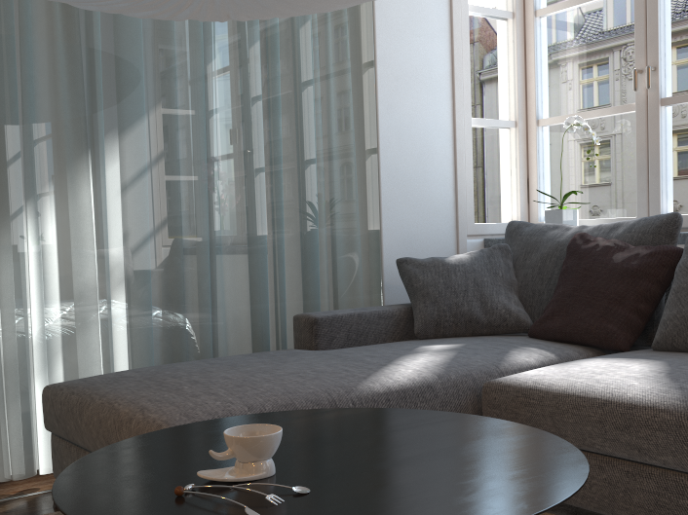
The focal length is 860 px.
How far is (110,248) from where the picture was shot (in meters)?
3.08

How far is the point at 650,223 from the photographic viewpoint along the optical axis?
10.2 feet

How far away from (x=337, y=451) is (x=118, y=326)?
182 cm

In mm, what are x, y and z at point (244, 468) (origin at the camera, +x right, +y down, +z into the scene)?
(-153, 323, 1305)

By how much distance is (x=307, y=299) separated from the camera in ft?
11.7

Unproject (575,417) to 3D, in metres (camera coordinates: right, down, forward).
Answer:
(0.60, 0.42, 2.23)

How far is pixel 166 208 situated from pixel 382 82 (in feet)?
3.87

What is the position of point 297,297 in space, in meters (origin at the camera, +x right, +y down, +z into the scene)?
(-0.19, 0.17, 3.54)

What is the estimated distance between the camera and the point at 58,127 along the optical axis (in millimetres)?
2973

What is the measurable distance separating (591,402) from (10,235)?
192cm

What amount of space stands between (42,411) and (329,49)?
184 centimetres

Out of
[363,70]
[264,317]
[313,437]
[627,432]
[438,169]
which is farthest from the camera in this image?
[438,169]

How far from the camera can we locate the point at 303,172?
3.56 m

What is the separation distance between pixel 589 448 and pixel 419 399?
0.48 meters

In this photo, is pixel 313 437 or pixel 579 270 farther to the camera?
pixel 579 270

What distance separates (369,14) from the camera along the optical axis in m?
3.76

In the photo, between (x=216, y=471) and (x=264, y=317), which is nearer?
(x=216, y=471)

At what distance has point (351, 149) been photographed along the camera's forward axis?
146 inches

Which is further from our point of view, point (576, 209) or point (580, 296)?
point (576, 209)

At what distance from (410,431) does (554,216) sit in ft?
8.28

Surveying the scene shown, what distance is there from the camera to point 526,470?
129 centimetres

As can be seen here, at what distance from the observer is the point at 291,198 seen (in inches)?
139

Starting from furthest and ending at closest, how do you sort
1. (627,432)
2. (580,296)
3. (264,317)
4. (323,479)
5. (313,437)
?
1. (264,317)
2. (580,296)
3. (627,432)
4. (313,437)
5. (323,479)
